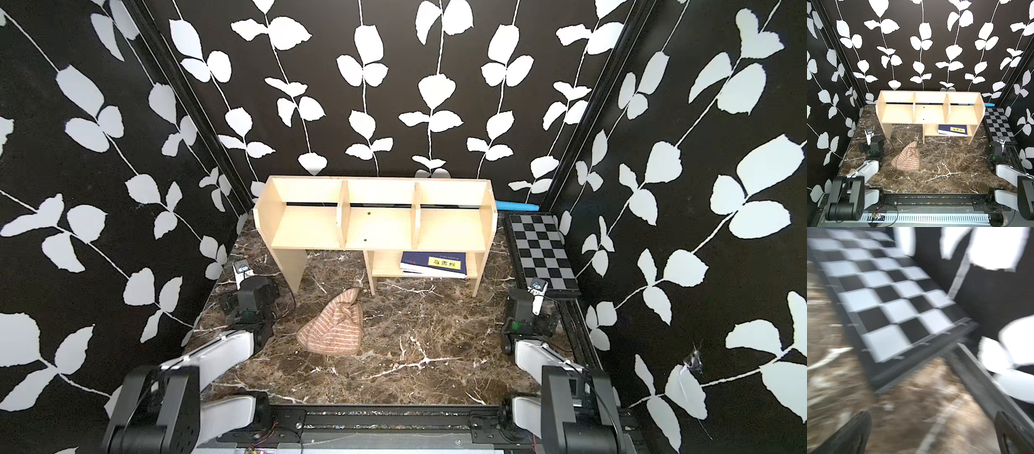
Lining my fingers up with the chequered board located at x=888, y=306 takes a sideways move of 65 millimeters left.
Ignoring sideways offset, the chequered board located at x=888, y=306 is ahead of the fingertips along the approach axis by 131 millimeters.
In the gripper frame, the vertical correction needed to align with the chequered board located at x=888, y=306 is 50 millimeters up.
